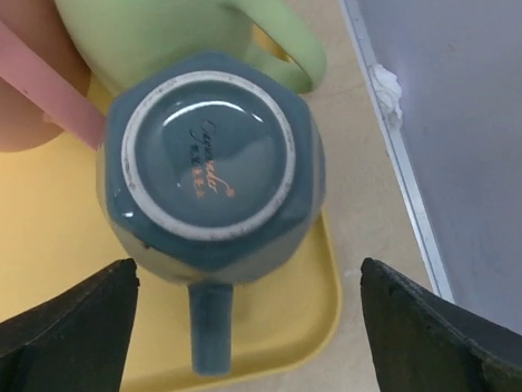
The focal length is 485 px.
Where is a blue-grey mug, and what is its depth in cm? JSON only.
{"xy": [214, 166], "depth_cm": 13.2}
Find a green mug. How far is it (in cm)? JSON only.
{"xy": [150, 5], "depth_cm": 14.9}
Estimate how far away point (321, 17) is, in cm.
25.9
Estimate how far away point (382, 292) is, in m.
0.124
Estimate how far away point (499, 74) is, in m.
0.211
